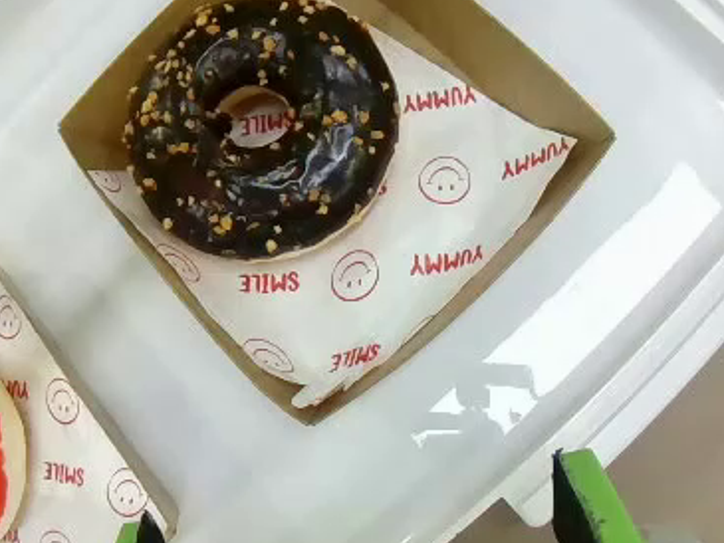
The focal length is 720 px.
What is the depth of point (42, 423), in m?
0.264
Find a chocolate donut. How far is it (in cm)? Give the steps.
Location: (272, 199)
Endpoints: (132, 157), (396, 92)
Size in pixels = sqrt((396 - 132)^2 + (157 - 92)^2) = 272 px
True size ≈ 8.9 cm
Depth = focal length * true size / size in pixels = 720 * 8.9 / 272 = 23.6 cm
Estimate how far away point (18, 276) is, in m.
0.275
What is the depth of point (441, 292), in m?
0.227
